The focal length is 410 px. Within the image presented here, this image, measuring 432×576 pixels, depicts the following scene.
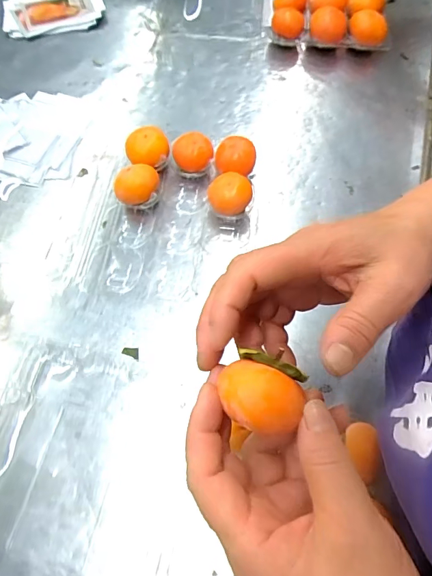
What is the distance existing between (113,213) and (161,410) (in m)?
0.22

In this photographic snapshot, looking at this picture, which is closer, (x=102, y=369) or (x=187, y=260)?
(x=102, y=369)

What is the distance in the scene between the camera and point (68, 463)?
36.3cm

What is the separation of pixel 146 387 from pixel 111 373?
0.04 meters

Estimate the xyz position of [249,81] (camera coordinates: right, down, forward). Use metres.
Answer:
(0.046, -0.288, 0.567)

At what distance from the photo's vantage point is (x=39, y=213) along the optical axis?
1.577 ft

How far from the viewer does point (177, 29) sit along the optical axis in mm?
602

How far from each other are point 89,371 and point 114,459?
0.08 m

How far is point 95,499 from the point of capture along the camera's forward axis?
1.152 ft

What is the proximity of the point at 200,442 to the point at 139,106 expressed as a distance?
1.605ft

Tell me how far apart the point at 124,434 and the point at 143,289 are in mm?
145

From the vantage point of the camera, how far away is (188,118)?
0.54 m

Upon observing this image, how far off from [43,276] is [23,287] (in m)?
0.02

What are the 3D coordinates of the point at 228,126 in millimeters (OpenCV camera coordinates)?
(16, -210, 528)

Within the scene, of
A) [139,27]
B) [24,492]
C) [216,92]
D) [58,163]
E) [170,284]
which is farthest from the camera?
[139,27]

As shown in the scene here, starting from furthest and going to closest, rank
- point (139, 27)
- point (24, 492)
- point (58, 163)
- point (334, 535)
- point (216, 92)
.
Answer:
point (139, 27) → point (216, 92) → point (58, 163) → point (24, 492) → point (334, 535)

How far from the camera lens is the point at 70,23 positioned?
609 millimetres

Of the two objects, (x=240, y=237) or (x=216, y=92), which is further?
(x=216, y=92)

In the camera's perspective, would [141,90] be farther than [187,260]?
Yes

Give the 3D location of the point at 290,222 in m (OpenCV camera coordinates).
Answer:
(0.086, -0.075, 0.469)

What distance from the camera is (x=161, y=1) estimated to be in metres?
0.62

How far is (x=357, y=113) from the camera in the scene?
53.8 centimetres

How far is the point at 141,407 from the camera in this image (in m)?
0.38
